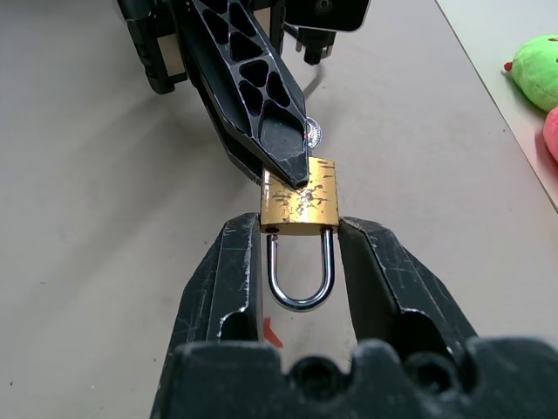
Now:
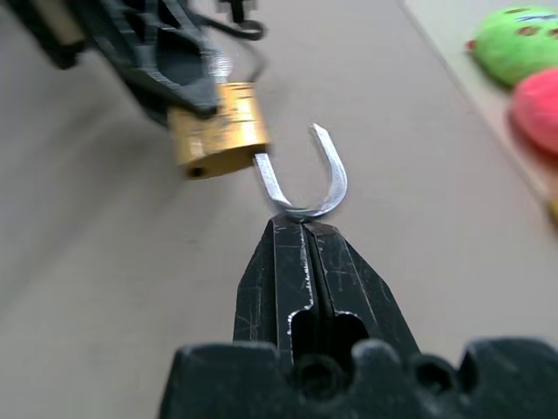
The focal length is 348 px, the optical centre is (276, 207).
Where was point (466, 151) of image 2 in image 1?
[498, 168]
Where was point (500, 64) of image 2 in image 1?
[535, 89]
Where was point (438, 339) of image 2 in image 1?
hidden
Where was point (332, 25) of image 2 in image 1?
[380, 37]
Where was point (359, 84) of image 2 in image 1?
[404, 96]
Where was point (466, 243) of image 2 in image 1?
[494, 253]
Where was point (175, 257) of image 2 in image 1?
hidden
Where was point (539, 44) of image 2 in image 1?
out of view
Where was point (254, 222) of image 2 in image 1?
hidden
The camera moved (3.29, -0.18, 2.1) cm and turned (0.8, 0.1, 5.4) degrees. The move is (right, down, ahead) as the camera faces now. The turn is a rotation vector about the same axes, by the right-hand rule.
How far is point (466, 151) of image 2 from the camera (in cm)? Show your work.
In image 1: (498, 168)
Lens distortion: small
Corrected for the turn = (498, 168) rotated by (-0.8, -0.1, -5.4) degrees = (492, 152)
Parallax in x = 492 - 466 = 26 px
Pixels from centre = 492 - 276 = 216 px
Depth = (focal length · move right - pixels from centre · move ahead) / parallax = (348 · 3.29 - 216 · 2.1) / 26 = (1144.92 - 453.6) / 26 = 691.32 / 26 = 26.6 cm
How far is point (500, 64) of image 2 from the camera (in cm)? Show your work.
In image 1: (535, 89)
Lens distortion: small
Corrected for the turn = (535, 89) rotated by (-0.8, -0.1, -5.4) degrees = (521, 71)
Parallax in x = 521 - 500 = 21 px
Pixels from centre = 521 - 276 = 245 px
Depth = (focal length · move right - pixels from centre · move ahead) / parallax = (348 · 3.29 - 245 · 2.1) / 21 = (1144.92 - 514.5) / 21 = 630.42 / 21 = 30.0 cm
